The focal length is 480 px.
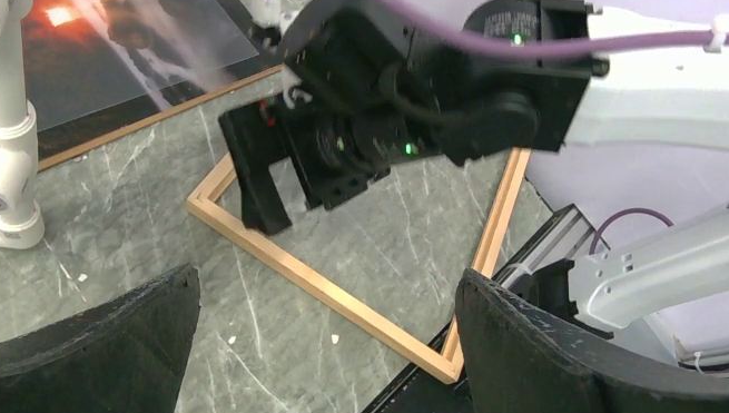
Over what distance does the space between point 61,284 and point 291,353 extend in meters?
0.214

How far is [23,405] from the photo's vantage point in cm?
6.6

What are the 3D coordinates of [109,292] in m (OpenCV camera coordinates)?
(-0.226, 0.076, 0.414)

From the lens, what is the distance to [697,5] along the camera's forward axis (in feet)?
1.854

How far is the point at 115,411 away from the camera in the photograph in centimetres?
9.2

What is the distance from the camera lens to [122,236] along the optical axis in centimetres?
44.0

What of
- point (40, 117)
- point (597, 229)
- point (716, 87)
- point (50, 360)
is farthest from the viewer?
point (597, 229)

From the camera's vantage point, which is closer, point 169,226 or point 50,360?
point 50,360

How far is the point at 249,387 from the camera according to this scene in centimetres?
43.4

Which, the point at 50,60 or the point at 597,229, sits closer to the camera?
the point at 50,60

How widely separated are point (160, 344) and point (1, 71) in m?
0.191

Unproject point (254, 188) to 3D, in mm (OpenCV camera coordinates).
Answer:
(-83, -13, 361)

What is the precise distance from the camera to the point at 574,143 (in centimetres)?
27.8

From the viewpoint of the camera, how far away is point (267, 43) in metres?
0.364

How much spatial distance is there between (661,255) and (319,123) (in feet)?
0.994

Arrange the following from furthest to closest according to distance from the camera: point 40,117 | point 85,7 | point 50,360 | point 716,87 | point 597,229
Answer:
point 597,229
point 85,7
point 40,117
point 716,87
point 50,360

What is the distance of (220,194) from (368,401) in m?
0.263

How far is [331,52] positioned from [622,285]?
338 millimetres

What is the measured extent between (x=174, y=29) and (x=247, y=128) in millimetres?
298

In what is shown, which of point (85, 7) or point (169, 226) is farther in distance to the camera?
point (85, 7)

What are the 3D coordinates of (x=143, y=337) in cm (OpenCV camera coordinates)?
(-4.9, 2.9, 10.4)

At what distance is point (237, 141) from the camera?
349 millimetres

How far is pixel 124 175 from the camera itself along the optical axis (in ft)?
1.528
